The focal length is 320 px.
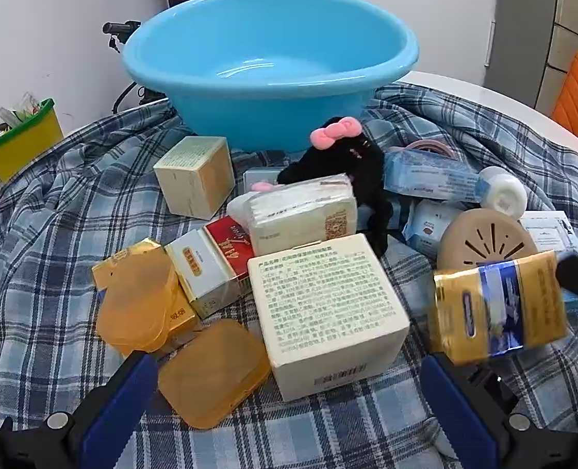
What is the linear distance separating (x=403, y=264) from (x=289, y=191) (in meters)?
0.105

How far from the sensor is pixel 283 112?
0.247 m

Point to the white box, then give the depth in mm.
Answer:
[326,311], 125 mm

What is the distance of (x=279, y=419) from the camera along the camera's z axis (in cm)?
14.5

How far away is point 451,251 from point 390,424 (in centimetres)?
11.0

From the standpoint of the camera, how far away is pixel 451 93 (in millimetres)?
470

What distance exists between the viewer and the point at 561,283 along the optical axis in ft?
0.350

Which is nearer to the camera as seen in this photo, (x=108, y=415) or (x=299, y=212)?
(x=108, y=415)

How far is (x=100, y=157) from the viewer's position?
35.2 cm

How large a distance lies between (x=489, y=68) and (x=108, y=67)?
2.194 meters

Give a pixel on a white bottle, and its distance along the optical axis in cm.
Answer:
(504,187), 18.9 cm

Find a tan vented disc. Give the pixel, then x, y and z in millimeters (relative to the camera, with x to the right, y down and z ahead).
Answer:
(485, 239), at (128, 1, 179)

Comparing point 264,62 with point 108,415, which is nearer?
point 108,415

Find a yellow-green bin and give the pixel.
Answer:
[24, 141]

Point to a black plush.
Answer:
(357, 162)

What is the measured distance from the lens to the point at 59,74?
873mm

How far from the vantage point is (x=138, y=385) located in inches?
3.40

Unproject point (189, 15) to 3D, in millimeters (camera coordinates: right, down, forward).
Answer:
(-127, -287, 324)

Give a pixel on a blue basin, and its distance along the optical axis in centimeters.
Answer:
[271,66], 41.2 centimeters

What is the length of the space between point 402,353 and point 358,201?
0.100m

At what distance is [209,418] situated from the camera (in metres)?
0.140

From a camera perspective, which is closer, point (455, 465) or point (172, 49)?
point (455, 465)

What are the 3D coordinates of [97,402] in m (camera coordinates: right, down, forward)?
(-0.054, 0.046, 0.067)
